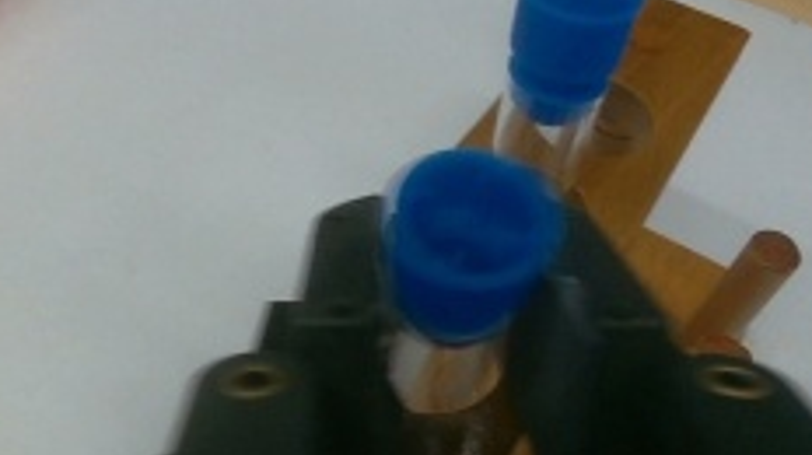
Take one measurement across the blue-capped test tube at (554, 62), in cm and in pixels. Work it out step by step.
True span ≈ 1.4 cm
Opposite edges: (513, 46), (607, 84)
Apparent span = √((607 − 513)² + (84 − 46)²) = 101 px
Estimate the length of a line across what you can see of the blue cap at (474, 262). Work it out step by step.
True span ≈ 2.1 cm
Opposite edges: (474, 152), (474, 337)
Apparent span = 337 − 152 = 185 px
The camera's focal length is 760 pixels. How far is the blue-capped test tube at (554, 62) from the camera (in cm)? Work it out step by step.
Distance = focal length × true span ÷ apparent span = 760 × 1.4 ÷ 101 = 10.5 cm
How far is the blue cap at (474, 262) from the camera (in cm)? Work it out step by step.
Distance = focal length × true span ÷ apparent span = 760 × 2.1 ÷ 185 = 8.6 cm
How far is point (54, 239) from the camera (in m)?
0.226
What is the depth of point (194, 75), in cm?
27.4
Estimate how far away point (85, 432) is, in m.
0.189
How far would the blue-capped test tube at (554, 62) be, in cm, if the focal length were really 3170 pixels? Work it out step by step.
Distance = focal length × true span ÷ apparent span = 3170 × 1.4 ÷ 101 = 43.9 cm
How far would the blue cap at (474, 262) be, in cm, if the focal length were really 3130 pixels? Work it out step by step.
Distance = focal length × true span ÷ apparent span = 3130 × 2.1 ÷ 185 = 35.5 cm
